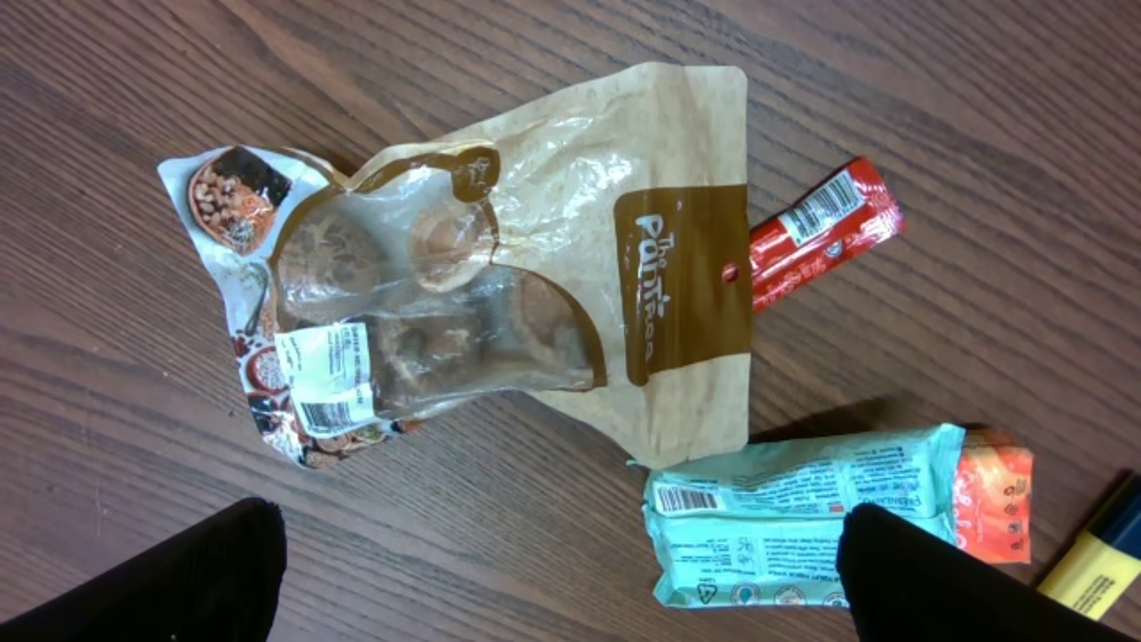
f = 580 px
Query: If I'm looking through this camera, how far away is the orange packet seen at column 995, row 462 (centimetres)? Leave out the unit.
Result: 23.6
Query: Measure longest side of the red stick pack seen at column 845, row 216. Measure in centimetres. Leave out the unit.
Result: 6.2
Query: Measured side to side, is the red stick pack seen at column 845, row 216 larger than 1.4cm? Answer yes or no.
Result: yes
